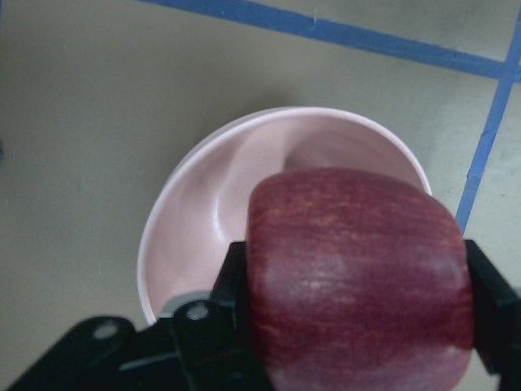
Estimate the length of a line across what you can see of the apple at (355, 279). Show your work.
Real size ≈ 6.1 cm
Edges: (248, 279), (469, 279)
Apparent size = 469 - 248 = 221 px
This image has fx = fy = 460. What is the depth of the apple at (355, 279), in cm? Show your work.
Distance = focal length * real size / apparent size = 460 * 6.1 / 221 = 12.7 cm
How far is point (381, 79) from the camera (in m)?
0.237
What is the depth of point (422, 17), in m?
0.234
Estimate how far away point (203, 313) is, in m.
0.107
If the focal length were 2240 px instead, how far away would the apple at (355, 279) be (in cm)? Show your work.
Distance = focal length * real size / apparent size = 2240 * 6.1 / 221 = 61.8 cm
